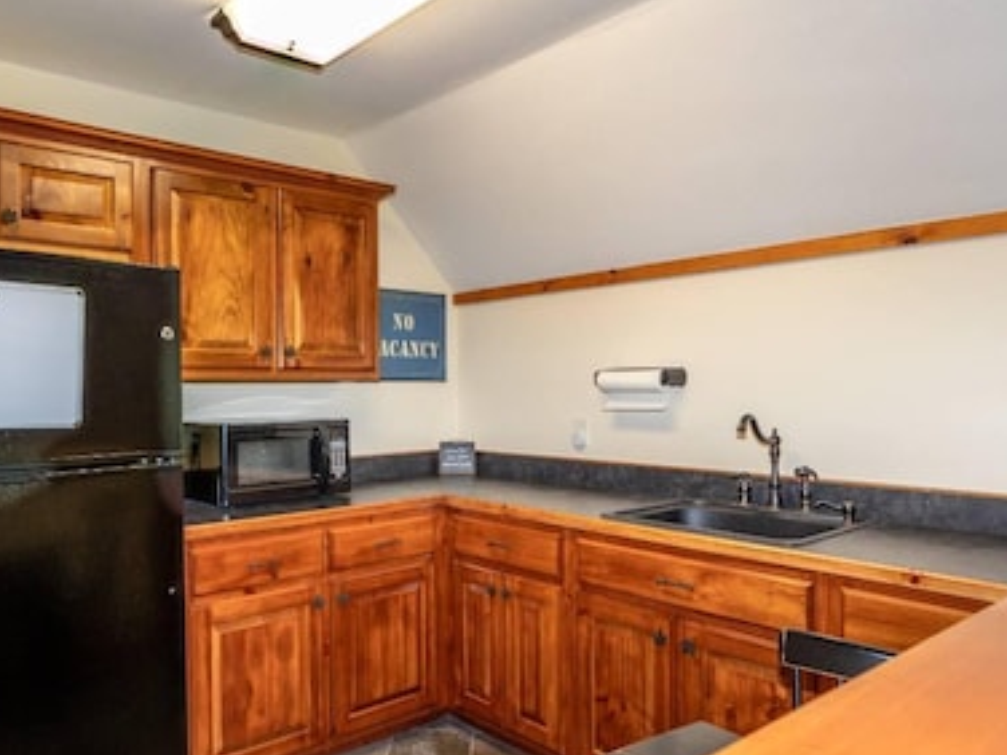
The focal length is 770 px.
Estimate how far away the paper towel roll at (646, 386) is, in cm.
297.1
